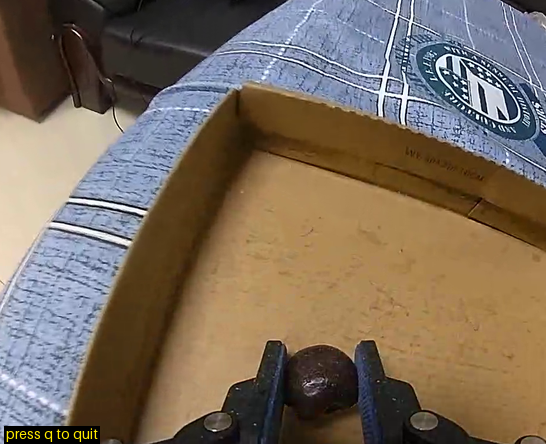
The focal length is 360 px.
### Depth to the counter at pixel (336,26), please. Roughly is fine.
Estimated at 0.25 meters.

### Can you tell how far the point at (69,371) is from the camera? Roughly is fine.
About 0.11 meters.

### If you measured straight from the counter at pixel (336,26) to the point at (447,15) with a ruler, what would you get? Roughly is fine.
Roughly 0.18 meters.

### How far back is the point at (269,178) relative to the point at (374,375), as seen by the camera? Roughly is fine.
The gap is 0.07 meters.

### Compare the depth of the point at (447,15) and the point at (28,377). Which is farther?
The point at (447,15) sits farther back.

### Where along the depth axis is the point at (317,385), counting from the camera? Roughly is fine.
It's 0.10 meters away.

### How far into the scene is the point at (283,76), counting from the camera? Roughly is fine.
Depth: 0.21 meters.

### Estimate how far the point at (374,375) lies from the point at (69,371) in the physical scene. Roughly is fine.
About 0.11 meters, straight-line.

